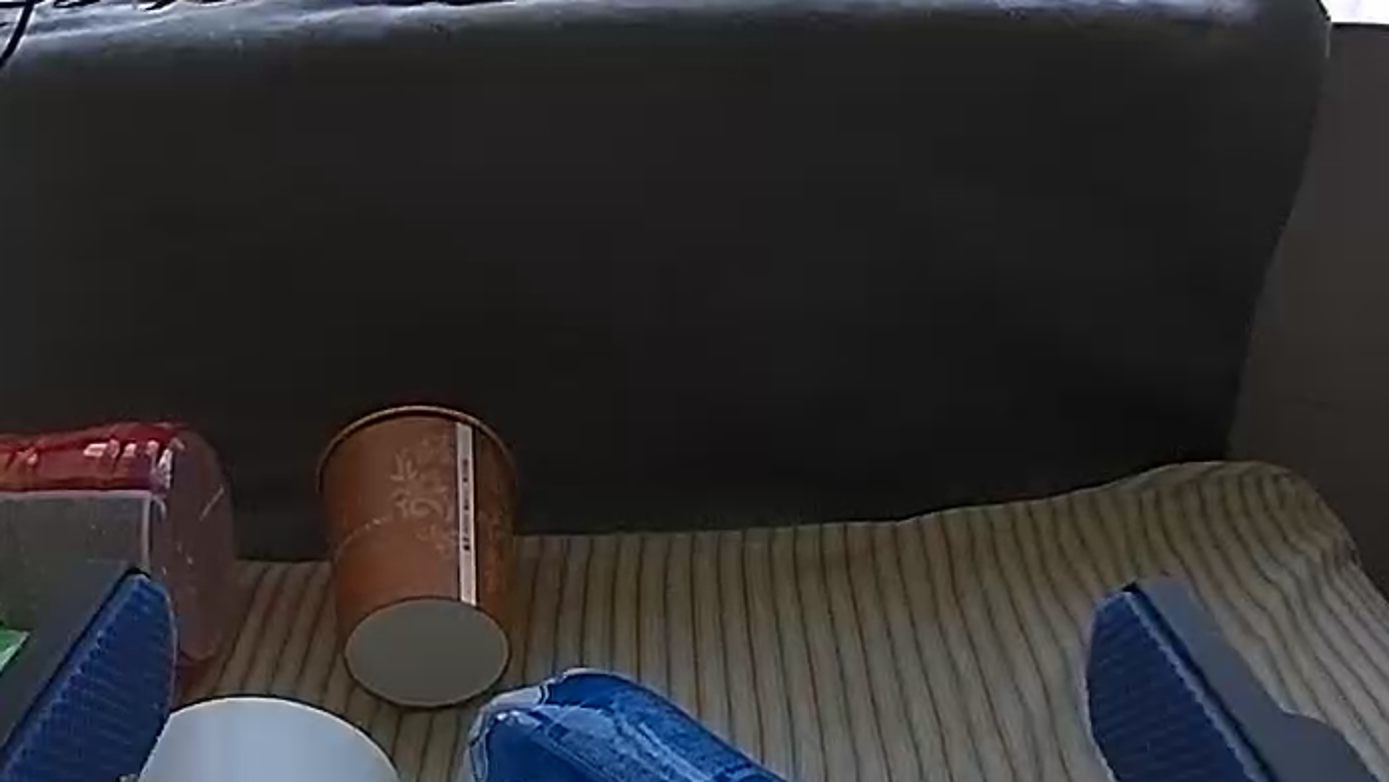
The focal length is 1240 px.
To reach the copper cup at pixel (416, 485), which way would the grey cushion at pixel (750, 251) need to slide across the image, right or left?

left

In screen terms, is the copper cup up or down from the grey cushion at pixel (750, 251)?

down

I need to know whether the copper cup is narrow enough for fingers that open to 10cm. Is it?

yes

